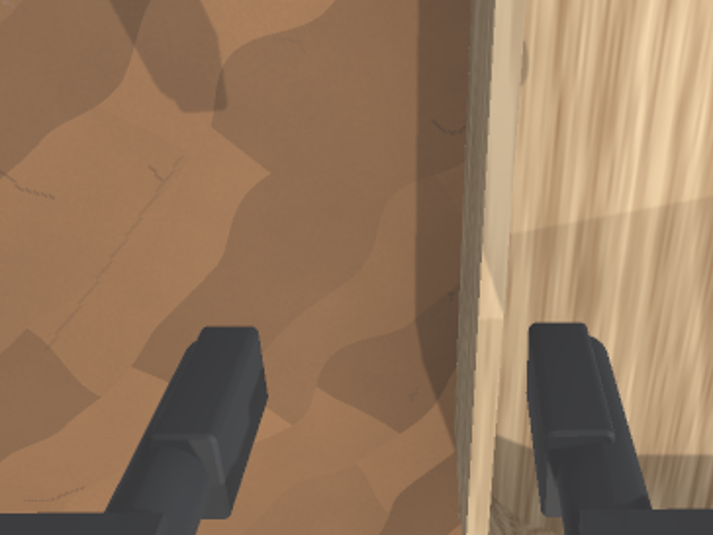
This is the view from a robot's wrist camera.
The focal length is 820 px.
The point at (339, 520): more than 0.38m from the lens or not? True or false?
False.
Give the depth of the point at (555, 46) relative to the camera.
0.136m.
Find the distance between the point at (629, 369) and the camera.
0.169m.
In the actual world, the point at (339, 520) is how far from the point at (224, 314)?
0.062m.
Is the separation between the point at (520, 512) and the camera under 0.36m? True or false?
True.
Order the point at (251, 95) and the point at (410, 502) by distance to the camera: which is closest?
The point at (251, 95).
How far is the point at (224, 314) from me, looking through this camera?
0.171m.
